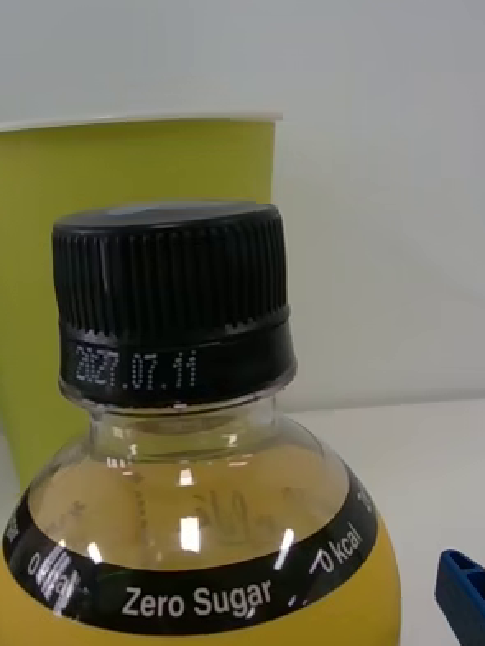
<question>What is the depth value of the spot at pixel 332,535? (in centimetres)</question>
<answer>8.1 cm or so.</answer>
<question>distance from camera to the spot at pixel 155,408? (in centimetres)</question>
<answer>7.8 cm.</answer>
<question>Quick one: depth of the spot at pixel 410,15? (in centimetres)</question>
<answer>Its depth is about 47.6 cm.</answer>
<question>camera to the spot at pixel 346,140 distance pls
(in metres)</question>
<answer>The depth is 0.496 m.</answer>
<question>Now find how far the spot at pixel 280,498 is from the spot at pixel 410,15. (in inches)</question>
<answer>Somewhere around 18.6 in.</answer>
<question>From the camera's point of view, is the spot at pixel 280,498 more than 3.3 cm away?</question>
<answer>Yes.</answer>
